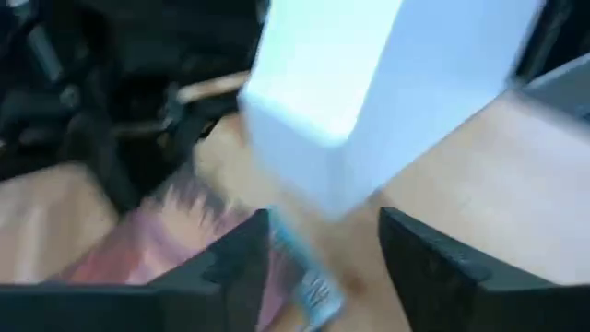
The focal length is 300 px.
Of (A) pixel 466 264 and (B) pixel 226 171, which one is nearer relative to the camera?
(A) pixel 466 264

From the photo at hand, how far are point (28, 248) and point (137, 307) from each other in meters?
0.457

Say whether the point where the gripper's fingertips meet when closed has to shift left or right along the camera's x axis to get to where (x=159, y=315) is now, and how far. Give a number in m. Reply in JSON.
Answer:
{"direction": "left", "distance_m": 0.027}

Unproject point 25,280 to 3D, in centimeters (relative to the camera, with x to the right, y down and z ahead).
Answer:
(-30.0, 12.4, 32.7)

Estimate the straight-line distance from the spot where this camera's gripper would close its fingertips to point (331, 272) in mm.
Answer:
236

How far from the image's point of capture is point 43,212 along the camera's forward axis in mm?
408

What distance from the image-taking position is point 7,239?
374 millimetres

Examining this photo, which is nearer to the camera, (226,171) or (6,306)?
(6,306)

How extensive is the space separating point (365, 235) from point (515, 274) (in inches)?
12.16

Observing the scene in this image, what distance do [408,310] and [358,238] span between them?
0.280 metres

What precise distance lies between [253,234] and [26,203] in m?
0.511

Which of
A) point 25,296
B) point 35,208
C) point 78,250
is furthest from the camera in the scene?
point 35,208

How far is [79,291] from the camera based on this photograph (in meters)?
0.034

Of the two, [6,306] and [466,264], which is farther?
[466,264]

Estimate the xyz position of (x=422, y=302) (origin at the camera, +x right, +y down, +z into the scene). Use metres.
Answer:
(0.033, 0.035, 0.077)

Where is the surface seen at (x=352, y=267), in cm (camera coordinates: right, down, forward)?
(6.1, 11.0, 32.8)

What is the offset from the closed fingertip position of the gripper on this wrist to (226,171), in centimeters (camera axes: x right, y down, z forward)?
(-12.2, -1.4, 36.0)

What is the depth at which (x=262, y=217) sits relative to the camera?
0.310ft

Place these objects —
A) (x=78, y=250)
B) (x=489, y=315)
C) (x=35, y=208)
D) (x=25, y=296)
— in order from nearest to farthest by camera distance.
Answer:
1. (x=25, y=296)
2. (x=489, y=315)
3. (x=78, y=250)
4. (x=35, y=208)

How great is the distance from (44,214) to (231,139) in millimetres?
289

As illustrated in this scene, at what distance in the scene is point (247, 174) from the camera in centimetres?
45.9

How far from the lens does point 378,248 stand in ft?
1.137

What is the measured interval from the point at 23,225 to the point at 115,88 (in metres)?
0.246

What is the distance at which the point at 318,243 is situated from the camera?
1.165 feet

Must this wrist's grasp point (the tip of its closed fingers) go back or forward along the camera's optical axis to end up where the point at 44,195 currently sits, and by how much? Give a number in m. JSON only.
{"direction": "forward", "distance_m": 0.328}

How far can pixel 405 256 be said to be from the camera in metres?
0.086

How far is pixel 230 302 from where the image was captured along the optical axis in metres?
0.061
